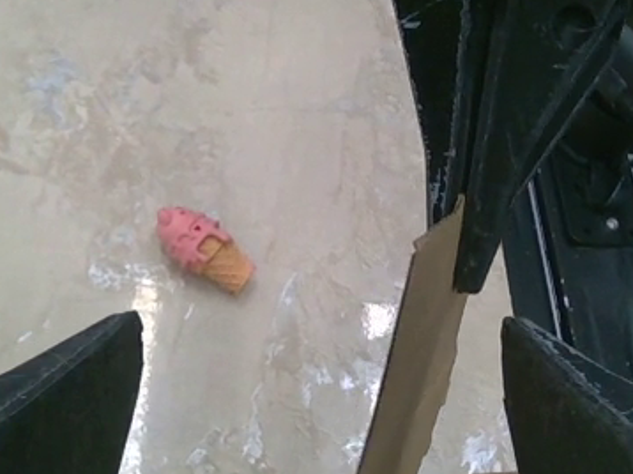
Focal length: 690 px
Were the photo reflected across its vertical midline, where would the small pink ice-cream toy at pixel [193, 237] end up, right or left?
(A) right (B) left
(A) right
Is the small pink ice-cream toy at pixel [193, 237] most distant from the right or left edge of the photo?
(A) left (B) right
(B) right
